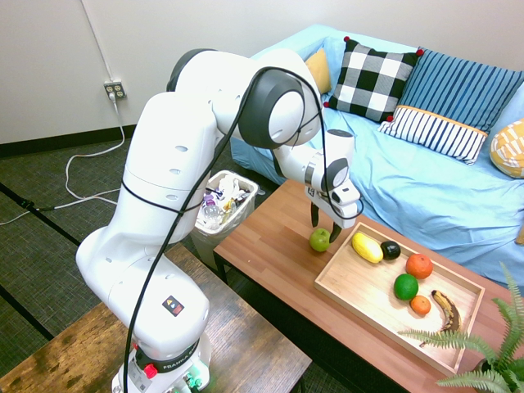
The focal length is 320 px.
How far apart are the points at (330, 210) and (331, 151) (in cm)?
21.1
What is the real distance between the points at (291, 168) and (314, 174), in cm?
6.5
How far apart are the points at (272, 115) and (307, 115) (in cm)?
16.7
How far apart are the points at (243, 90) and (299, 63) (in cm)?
14.4
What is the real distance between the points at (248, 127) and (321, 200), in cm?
58.7
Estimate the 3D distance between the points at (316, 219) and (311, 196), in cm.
8.7
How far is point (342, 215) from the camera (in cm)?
88.0
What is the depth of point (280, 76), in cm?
41.2
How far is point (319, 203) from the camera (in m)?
0.97
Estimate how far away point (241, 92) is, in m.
0.41
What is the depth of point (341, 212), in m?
0.89
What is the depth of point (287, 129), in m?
0.43
